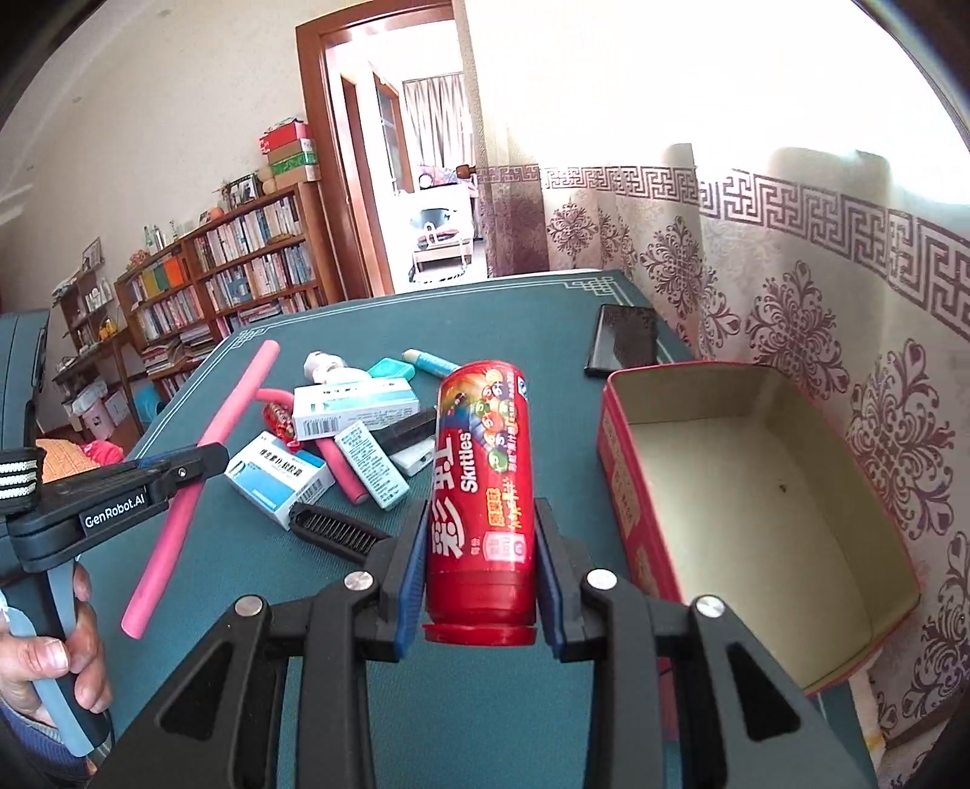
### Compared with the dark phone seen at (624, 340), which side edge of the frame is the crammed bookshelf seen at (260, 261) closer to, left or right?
Left

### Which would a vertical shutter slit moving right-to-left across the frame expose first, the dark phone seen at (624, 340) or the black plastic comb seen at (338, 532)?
The dark phone

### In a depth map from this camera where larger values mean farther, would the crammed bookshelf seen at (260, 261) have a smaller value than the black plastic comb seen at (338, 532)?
No

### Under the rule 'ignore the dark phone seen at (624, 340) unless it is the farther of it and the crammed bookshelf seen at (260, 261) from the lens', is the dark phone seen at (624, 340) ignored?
Yes

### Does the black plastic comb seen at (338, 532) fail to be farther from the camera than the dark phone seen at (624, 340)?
Yes

